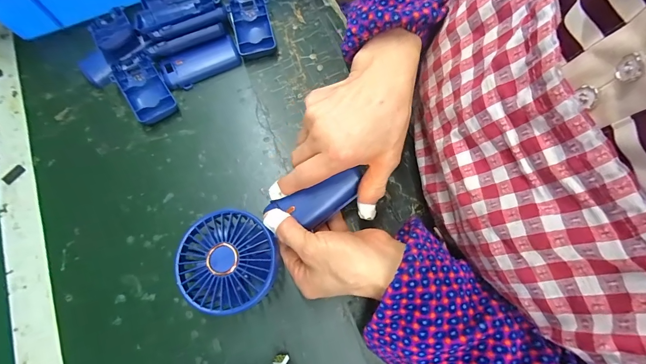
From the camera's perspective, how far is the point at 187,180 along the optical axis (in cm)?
34.4

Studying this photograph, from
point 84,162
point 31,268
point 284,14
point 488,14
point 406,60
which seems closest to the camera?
point 488,14

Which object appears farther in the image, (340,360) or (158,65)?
(158,65)

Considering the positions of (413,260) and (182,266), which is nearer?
(413,260)

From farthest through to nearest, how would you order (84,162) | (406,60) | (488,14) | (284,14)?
(284,14)
(84,162)
(406,60)
(488,14)

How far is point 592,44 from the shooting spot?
15.9 cm

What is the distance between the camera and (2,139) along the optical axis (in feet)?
1.187

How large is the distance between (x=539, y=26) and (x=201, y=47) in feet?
1.117

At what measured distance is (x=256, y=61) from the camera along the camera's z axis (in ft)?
1.285

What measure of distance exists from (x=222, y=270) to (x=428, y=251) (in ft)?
0.548

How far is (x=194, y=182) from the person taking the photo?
0.343 meters

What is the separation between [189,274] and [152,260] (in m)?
0.069

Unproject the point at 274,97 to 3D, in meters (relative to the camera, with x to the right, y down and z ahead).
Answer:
(-0.057, -0.099, 0.374)

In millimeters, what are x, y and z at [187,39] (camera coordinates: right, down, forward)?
(-157, -166, 371)

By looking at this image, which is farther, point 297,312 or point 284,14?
point 284,14

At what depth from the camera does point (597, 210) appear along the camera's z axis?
16.0 cm

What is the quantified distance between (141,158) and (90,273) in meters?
0.126

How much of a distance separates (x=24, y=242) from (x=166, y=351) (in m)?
0.187

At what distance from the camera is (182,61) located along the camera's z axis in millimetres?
375

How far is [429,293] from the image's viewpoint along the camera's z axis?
22.0 cm

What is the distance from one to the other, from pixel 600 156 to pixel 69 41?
536 mm

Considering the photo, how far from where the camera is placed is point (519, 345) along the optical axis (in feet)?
0.720

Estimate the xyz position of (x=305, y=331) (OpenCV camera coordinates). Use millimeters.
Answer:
(-17, 138, 294)
